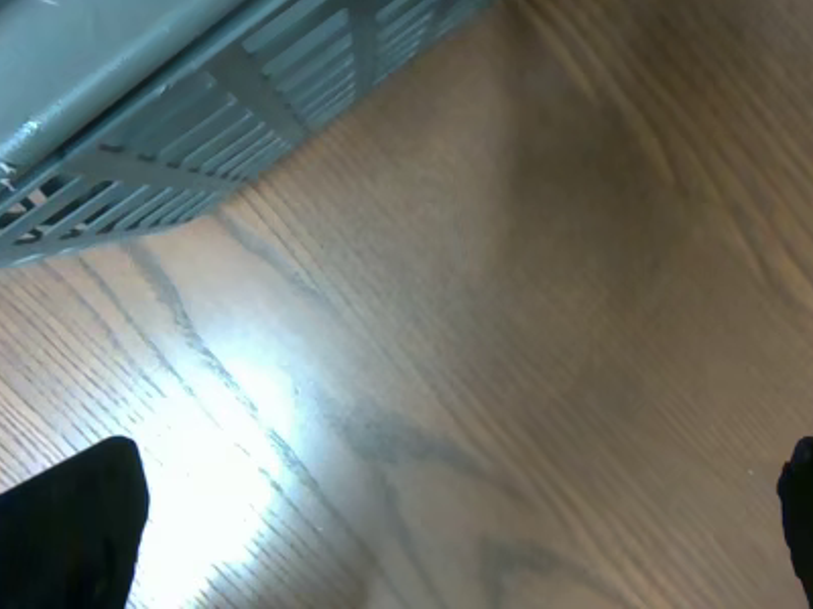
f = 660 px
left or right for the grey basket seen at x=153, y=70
For the grey basket, it's left.
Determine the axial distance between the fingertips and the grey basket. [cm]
4.8 cm along the approach axis.
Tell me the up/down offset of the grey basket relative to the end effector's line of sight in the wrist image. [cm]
Looks like 4.9 cm up.
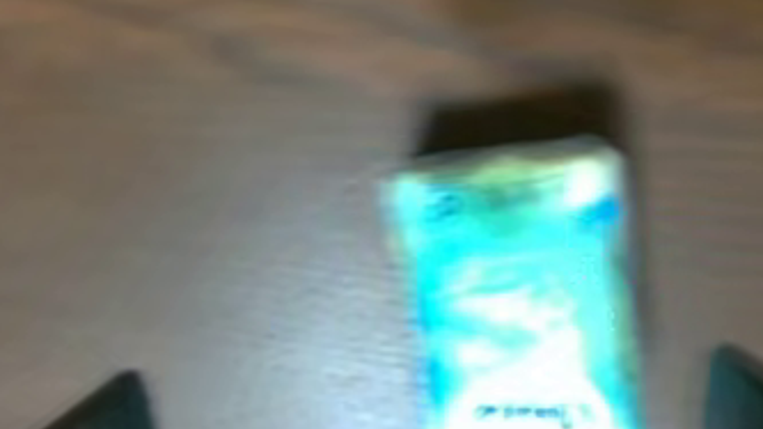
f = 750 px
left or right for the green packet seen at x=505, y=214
For the green packet seen at x=505, y=214, it's right.
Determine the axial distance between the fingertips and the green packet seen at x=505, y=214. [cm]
7.5 cm along the approach axis.
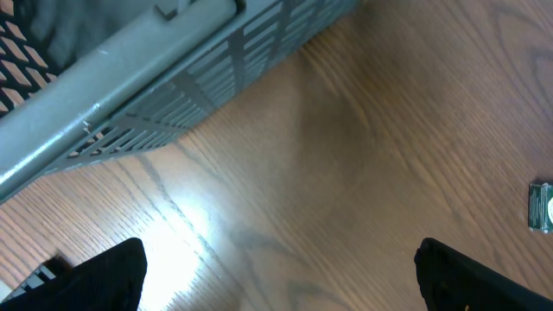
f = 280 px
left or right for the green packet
For the green packet, it's right.
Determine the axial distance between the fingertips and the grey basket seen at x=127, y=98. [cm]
4.7 cm along the approach axis.
